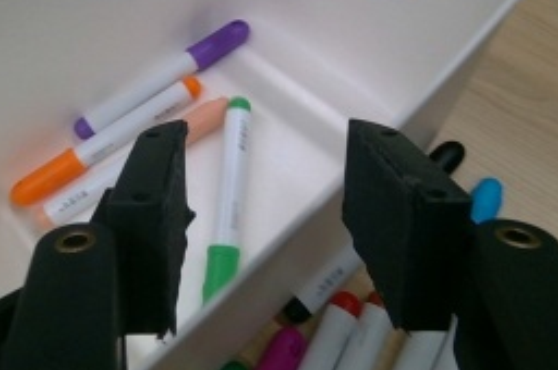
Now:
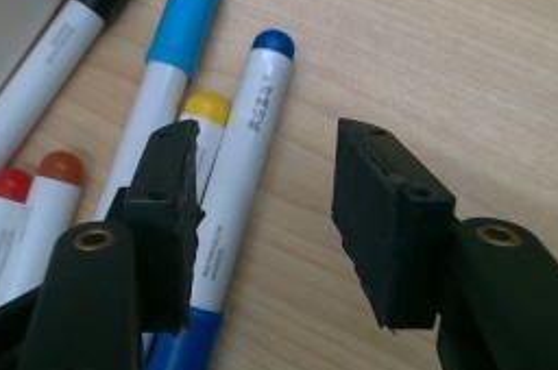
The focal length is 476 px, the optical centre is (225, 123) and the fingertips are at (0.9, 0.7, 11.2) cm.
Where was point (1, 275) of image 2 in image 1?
[339, 363]
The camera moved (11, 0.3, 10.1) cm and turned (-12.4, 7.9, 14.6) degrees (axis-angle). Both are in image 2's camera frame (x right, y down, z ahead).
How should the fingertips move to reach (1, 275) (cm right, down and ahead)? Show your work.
In image 1: (339, 363)
Lens distortion: small
Corrected for the turn = (339, 363) rotated by (12.4, -7.9, -14.6) degrees = (305, 217)
Parallax in x = 305 − 1 = 304 px
Pixels from centre = 305 − 225 = 80 px
Depth = (focal length × move right − pixels from centre × move ahead) / parallax = (476 × 11 − 80 × 10.1) / 304 = (5236 − 808) / 304 = 4428 / 304 = 14.6 cm
Right of the camera = (x − centre x) × depth / focal length = (1 − 225) × 14.6 / 476 = -6.9 cm
Down from the camera = (y − centre y) × depth / focal length = (275 − 123) × 14.6 / 476 = 4.7 cm
From the fingertips = (right, down, depth) − fingertips = (-6.9, 4.7, 14.6) − (0.9, 0.7, 11.2) = (-7.8, 4.0, 3.4) cm
Would closing now pinch that exact spot? no
